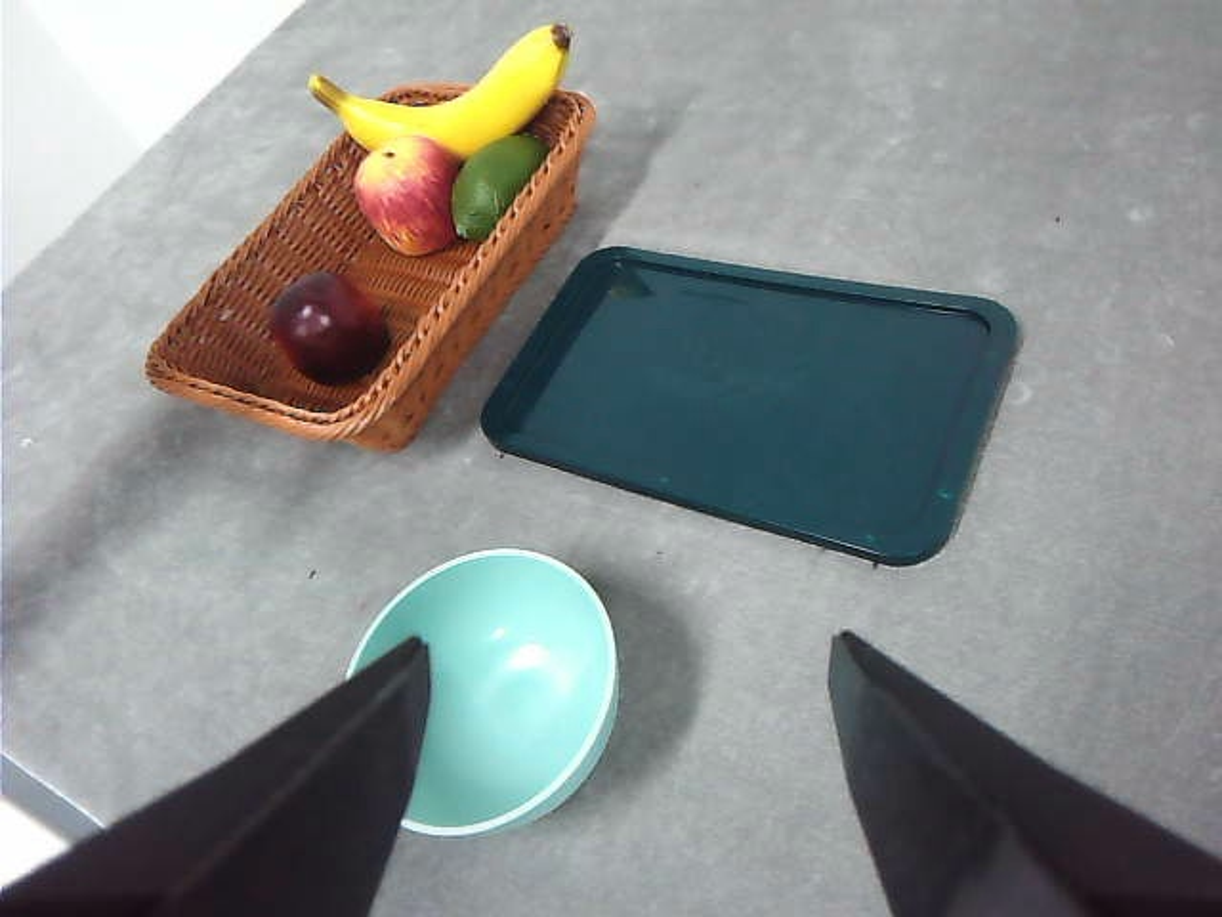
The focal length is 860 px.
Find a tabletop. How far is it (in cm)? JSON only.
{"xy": [1070, 633], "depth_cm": 35.4}
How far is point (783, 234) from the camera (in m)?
0.531
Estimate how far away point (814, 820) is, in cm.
34.0
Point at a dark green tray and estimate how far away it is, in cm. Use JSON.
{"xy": [755, 392], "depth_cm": 46.4}
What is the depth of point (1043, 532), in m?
0.382
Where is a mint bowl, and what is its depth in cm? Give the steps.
Pixel: (493, 690)
Edge pixels: (446, 563), (540, 816)
Size in pixels = sqrt((540 - 446)^2 + (816 - 563)^2) = 270 px
True size ≈ 12.0 cm
Distance = focal length * true size / size in pixels = 860 * 12.0 / 270 = 38.2 cm
